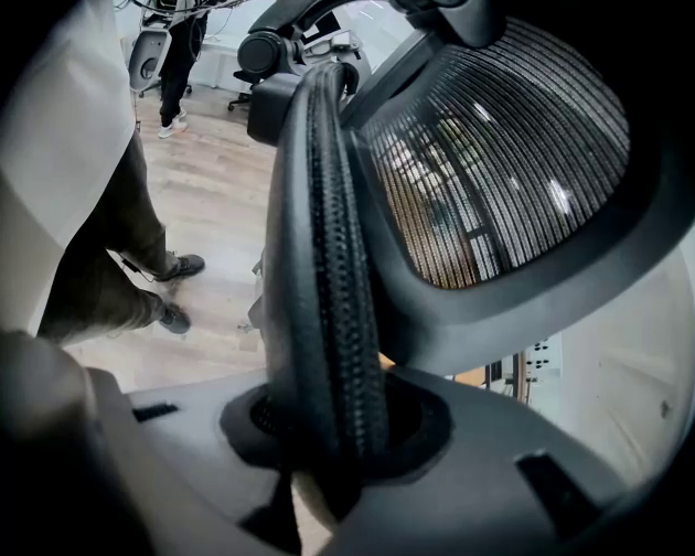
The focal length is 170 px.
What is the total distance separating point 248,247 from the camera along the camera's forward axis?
102.0 cm

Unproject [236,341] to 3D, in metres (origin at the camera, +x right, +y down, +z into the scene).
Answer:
(-0.643, 0.372, 0.826)

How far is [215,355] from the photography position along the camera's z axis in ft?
2.410

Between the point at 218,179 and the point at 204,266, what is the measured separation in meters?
0.740

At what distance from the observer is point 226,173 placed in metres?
1.036

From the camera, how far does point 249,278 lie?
0.974m

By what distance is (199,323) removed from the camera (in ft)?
2.397

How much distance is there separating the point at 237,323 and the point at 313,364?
1.023 m

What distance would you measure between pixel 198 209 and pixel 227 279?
22.62 inches

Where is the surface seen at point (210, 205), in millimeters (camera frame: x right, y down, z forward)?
(-969, -516, 917)

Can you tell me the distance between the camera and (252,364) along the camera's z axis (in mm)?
833

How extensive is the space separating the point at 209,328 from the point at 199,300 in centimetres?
17.2

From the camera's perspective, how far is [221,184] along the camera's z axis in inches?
39.05

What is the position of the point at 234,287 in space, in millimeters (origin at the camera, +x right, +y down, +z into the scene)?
(-695, 58, 904)

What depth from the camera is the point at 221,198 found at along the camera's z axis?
975 millimetres

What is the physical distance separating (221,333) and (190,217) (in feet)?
2.625

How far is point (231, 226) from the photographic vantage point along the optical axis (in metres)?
0.979
